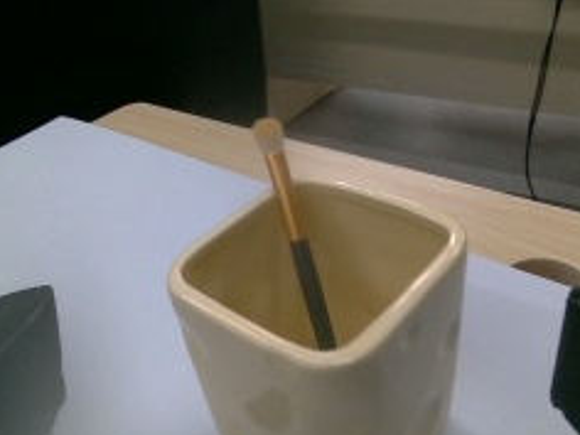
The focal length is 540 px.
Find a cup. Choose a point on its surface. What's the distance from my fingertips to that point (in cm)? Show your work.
Where the fingertips would meet: at (301, 302), depth ≈ 11.2 cm
Cup: at (330, 384), depth ≈ 14.9 cm
Forward = object depth − fingertip depth = 14.9 − 11.2 = 3.7 cm
Right of the fingertips ≈ 1.1 cm
Down from the fingertips ≈ 2.5 cm
Straight-line distance = √(forward² + right² + down²) = √(3.7² + 1.1² + 2.5²) = 4.6 cm
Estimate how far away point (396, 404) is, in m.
0.170
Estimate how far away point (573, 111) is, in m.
1.285
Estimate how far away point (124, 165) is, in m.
0.502
